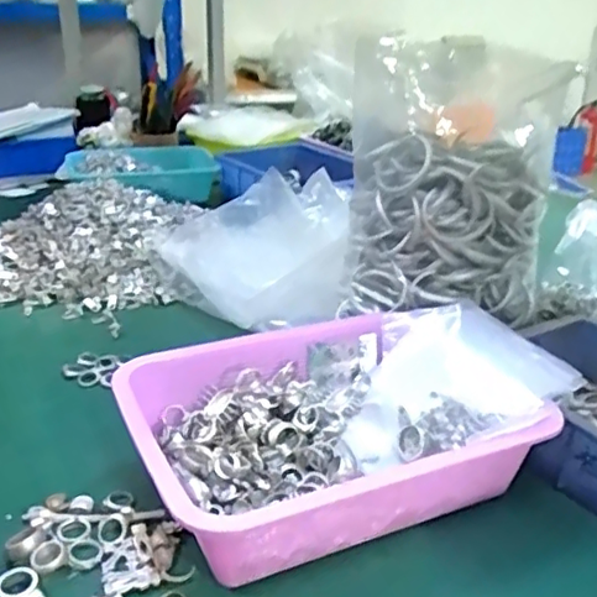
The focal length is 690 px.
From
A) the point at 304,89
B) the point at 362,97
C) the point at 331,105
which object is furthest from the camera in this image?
the point at 304,89

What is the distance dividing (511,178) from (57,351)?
0.503 m

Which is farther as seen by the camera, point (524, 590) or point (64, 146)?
point (64, 146)

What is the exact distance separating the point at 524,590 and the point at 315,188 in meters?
0.655

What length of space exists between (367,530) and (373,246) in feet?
1.037

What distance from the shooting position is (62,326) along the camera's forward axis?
80.6 cm

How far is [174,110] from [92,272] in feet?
2.002

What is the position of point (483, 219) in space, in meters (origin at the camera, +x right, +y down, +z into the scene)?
(0.180, -0.077, 0.674)

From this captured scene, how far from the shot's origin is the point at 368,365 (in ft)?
2.176

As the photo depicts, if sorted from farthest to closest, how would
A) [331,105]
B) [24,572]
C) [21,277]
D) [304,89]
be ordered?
[304,89] → [331,105] → [21,277] → [24,572]

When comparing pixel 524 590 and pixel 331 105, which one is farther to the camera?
pixel 331 105

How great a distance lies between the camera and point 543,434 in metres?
0.504

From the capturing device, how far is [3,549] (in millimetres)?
470

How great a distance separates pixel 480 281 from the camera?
69.8 centimetres

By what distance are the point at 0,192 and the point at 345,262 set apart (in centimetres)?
81.3

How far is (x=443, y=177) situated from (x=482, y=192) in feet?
0.141

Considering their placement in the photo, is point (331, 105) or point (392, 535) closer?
point (392, 535)

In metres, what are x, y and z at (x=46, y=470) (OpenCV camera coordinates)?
(-0.208, 0.142, 0.577)

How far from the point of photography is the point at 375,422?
0.567 metres

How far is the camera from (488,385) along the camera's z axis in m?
0.585

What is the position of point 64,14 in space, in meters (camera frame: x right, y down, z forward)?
(-0.531, -0.647, 1.548)

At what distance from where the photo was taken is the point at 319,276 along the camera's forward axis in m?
0.797

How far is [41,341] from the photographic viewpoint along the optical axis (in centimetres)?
77.5
